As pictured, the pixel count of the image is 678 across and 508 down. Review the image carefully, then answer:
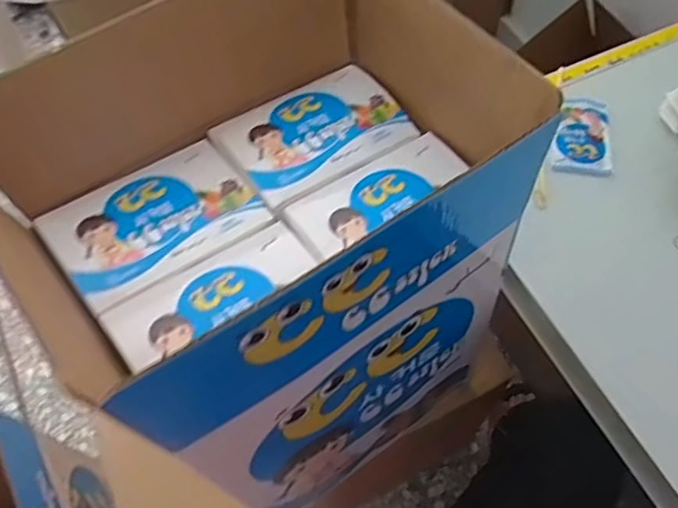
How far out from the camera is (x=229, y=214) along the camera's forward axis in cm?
45.4

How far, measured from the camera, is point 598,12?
3.695 ft

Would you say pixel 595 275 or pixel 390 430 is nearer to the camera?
pixel 595 275

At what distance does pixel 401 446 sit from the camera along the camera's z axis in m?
1.084

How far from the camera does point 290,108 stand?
49.8 cm

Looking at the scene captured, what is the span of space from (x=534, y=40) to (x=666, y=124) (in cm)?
79.4

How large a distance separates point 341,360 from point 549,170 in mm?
337

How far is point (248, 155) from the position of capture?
1.547ft

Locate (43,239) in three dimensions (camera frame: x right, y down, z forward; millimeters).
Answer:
(-208, -8, 446)

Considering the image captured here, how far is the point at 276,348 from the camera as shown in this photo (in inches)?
12.77

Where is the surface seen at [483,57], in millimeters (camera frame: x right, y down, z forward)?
(97, -128, 388)

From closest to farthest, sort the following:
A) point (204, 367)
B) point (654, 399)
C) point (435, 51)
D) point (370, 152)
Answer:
point (204, 367) → point (435, 51) → point (370, 152) → point (654, 399)

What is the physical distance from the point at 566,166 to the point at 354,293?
37.9cm

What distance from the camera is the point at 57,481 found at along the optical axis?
30.34 inches

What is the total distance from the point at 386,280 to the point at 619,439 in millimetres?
294

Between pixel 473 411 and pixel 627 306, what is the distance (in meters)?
0.577

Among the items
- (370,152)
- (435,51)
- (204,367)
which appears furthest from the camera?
(370,152)

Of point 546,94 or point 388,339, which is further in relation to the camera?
point 388,339

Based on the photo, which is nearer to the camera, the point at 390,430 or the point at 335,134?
the point at 335,134

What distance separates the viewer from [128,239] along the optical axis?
1.425 ft

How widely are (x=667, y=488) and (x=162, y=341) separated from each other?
0.417m

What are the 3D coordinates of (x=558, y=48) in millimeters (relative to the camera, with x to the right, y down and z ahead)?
(488, -447, 1279)

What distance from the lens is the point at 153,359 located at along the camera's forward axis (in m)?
0.378
